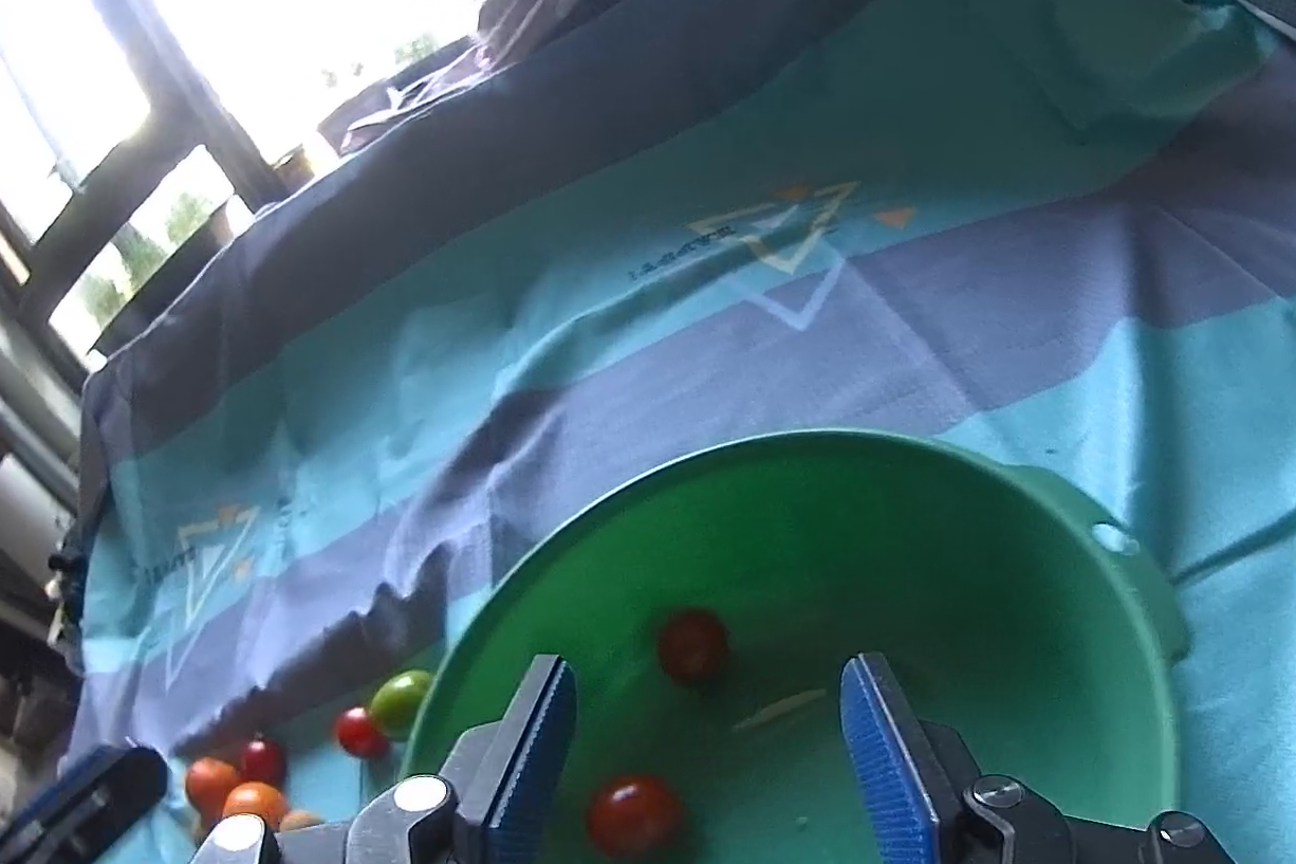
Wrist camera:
Pick the red fruit seen at (690, 641) as your reference: is the green fruit seen at (396, 702) to the left or to the right in the frame?

Left

Looking at this image, is the smaller red tomato seen at (261, 760) placed to the right or the left of the red fruit seen at (690, 641)?

Left

Considering the gripper fingers open to 60 mm, is the red fruit seen at (690, 641) too wide to fit between them?

No

